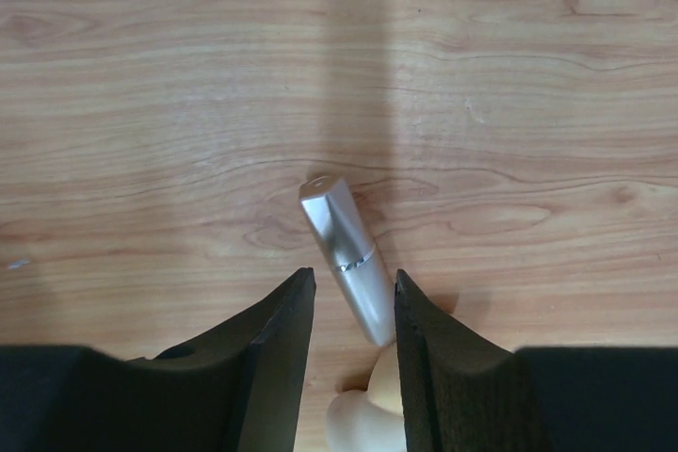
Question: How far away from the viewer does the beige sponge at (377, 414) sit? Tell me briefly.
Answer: 196 millimeters, roughly.

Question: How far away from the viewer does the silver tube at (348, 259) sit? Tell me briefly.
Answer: 149 millimeters, roughly.

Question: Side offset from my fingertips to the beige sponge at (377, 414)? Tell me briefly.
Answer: Looks like 11 millimeters right.

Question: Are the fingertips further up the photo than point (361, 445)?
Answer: Yes.

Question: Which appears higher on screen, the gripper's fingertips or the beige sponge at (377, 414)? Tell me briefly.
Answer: In the image, the gripper's fingertips appear higher than the beige sponge at (377, 414).

